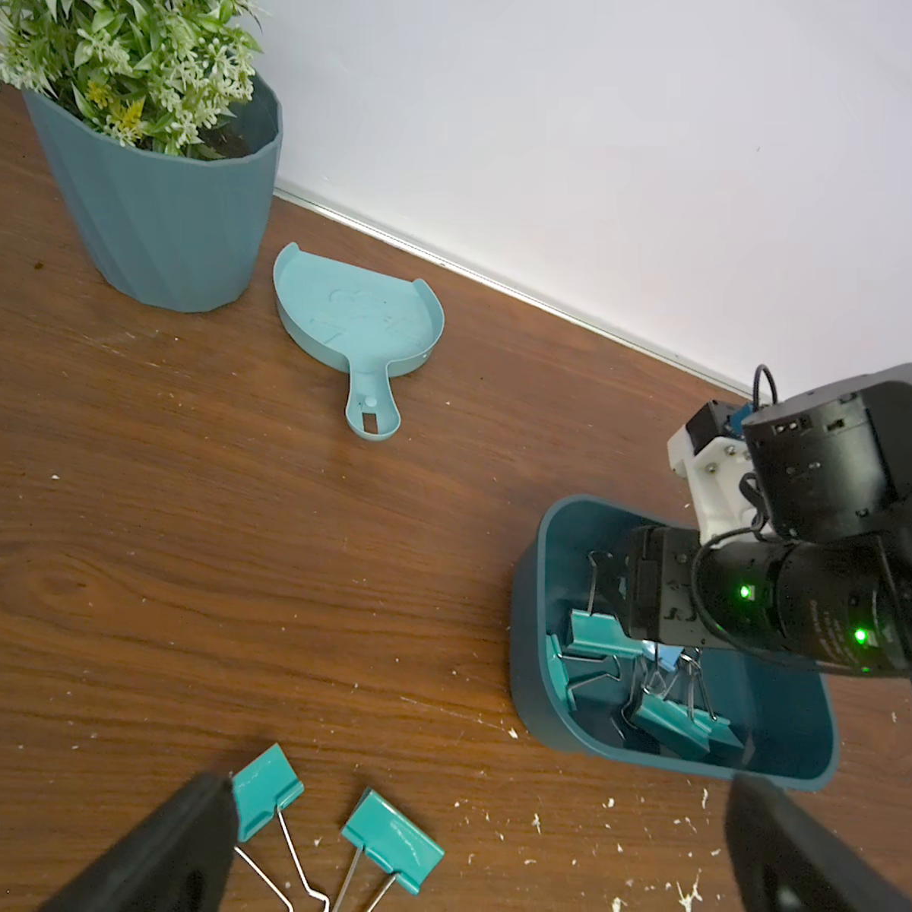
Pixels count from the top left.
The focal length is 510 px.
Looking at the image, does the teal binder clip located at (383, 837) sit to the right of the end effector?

No.

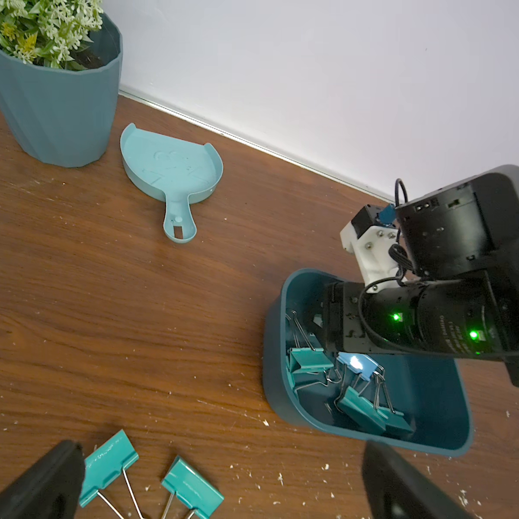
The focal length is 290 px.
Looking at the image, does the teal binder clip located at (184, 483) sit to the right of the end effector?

No.

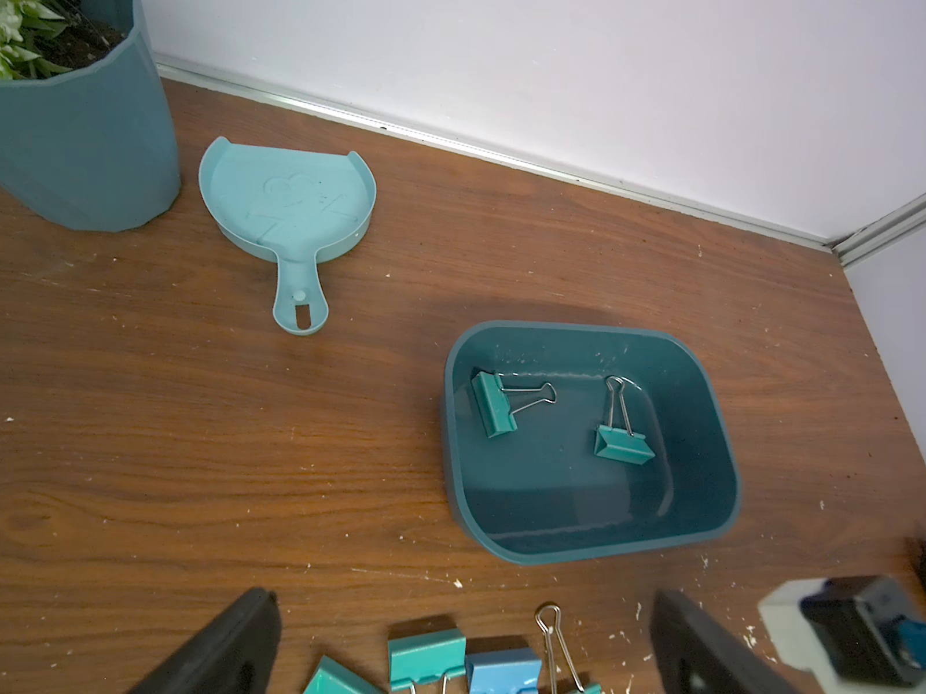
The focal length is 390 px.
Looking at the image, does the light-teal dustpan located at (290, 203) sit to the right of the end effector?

No.

